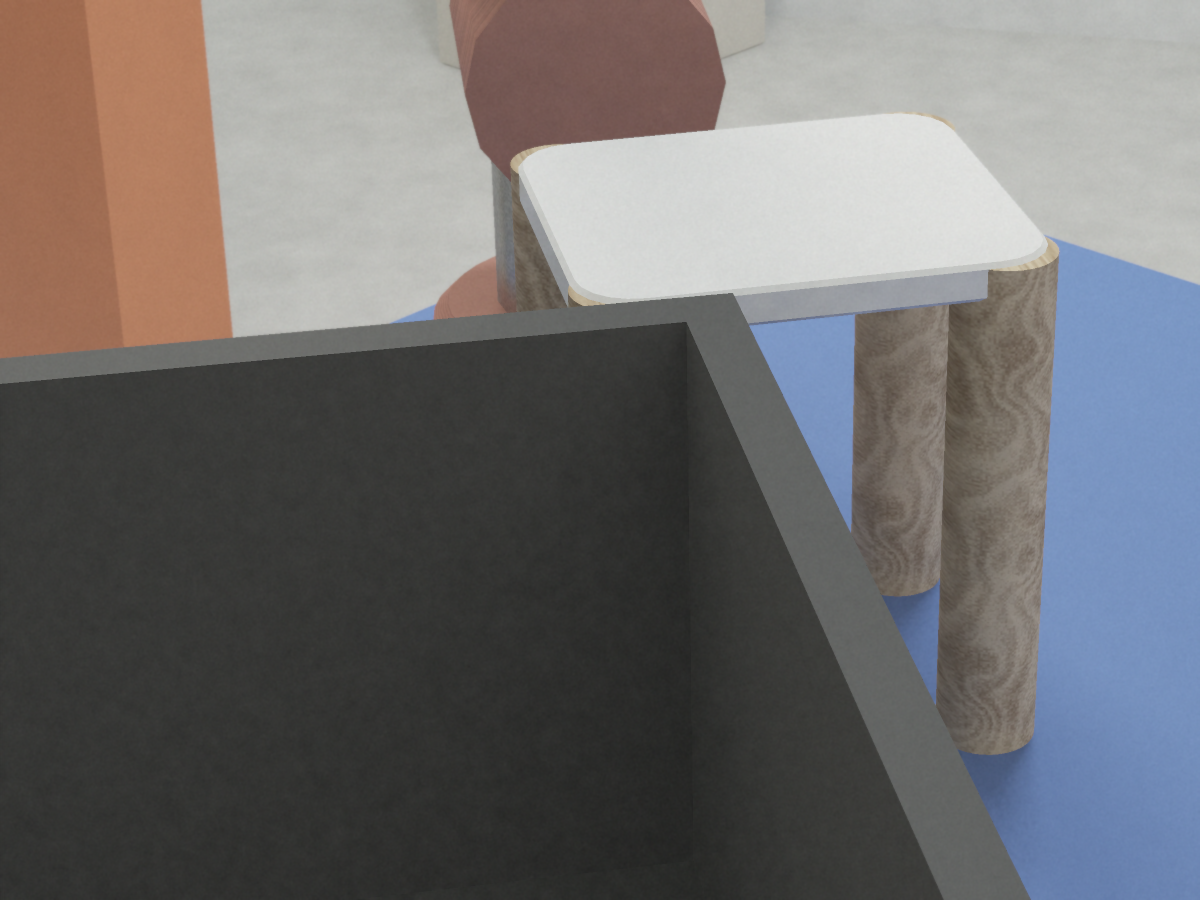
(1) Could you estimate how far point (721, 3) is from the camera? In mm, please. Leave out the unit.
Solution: 3214
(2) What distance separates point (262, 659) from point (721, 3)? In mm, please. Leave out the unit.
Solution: 2754
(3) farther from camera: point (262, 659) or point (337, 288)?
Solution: point (337, 288)
